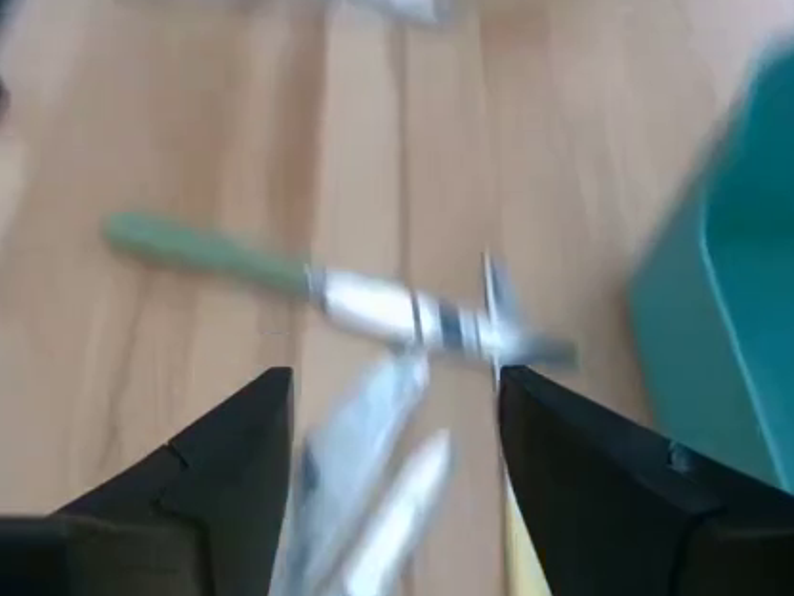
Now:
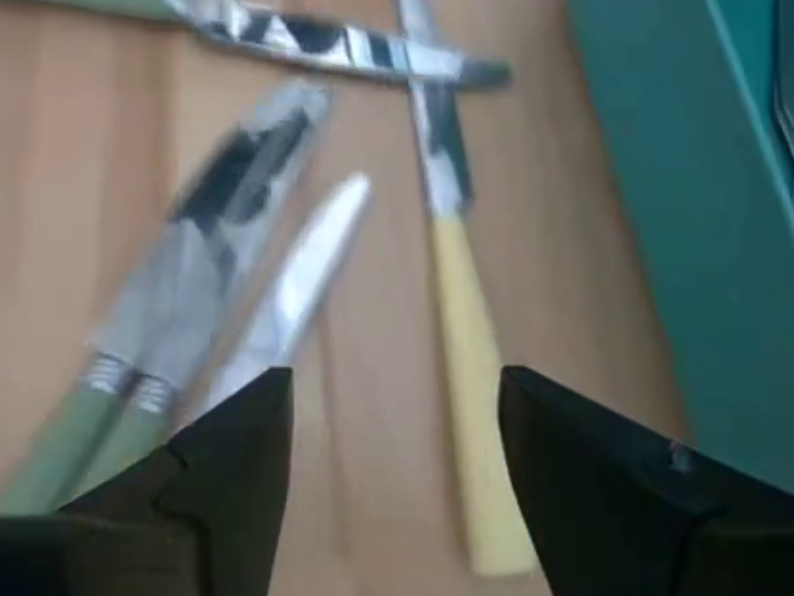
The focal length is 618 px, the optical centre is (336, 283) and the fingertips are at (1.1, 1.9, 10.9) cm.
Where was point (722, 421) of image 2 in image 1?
out of view
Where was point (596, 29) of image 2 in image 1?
[649, 323]
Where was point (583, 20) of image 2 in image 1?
[639, 312]
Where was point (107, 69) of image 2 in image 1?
[252, 328]
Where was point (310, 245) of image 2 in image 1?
[404, 492]
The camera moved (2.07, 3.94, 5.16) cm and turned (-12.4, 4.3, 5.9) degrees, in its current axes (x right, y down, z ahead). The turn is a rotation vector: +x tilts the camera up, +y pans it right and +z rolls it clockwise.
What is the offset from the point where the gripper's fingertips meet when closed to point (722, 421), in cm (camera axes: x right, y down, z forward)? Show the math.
In image 1: out of view, so can't triangulate
Depth: about 17.7 cm
Right of the camera: about 11.2 cm
Down from the camera: about 4.0 cm
From the fingertips = (right, down, depth) - fingertips = (11.2, 4.0, 17.7) - (1.1, 1.9, 10.9) = (10.1, 2.1, 6.8) cm
Would closing now pinch that exact spot? no
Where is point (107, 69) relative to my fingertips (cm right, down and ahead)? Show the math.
In image 1: (252, 328)
Lens distortion: small
With the camera's turn undone = (252, 328) rotated by (12.4, -4.3, -5.9) degrees = (202, 205)
Shift in y = 205 - 69 = 136 px
Pixels from centre = 205 - 283 = -78 px
Depth = (focal length * move down - pixels from centre * move ahead) / shift = (618 * 3.94 - (-78) * 5.16) / 136 = (2434.92 - (-402.48)) / 136 = 2837.4 / 136 = 20.9 cm
Right of the camera = (x - centre x) * depth / focal length = (107 - 336) * 20.9 / 618 = -7.7 cm
Down from the camera = (y - centre y) * depth / focal length = (69 - 283) * 20.9 / 618 = -7.2 cm
From the fingertips = (right, down, depth) - fingertips = (-7.7, -7.2, 20.9) - (1.1, 1.9, 10.9) = (-8.8, -9.1, 10.0) cm
Would closing now pinch that exact spot? no
